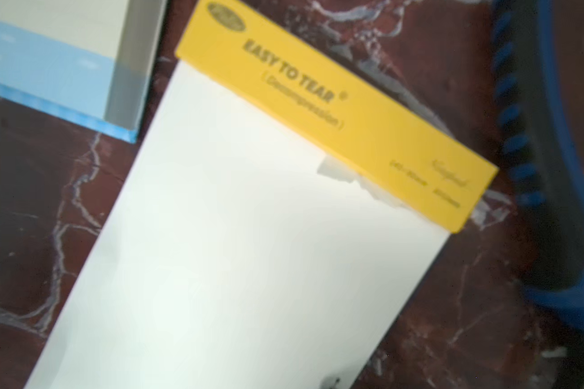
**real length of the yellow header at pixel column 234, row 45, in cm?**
About 9.1 cm, I think.

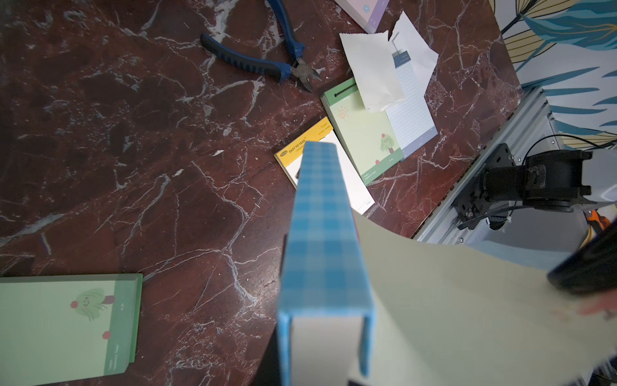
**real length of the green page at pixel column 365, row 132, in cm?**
About 14.4 cm, I think.

